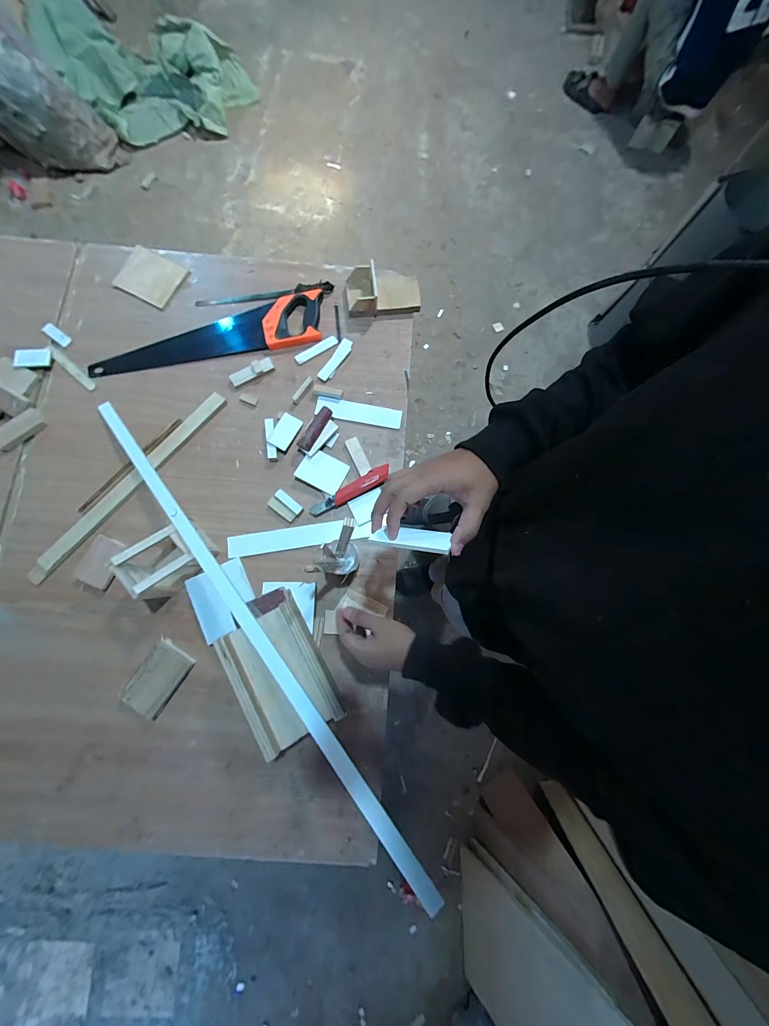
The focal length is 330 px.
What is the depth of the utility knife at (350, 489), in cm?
67.9
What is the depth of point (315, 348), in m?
0.74
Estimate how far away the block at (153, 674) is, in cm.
60.7
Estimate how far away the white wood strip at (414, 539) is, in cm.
36.0
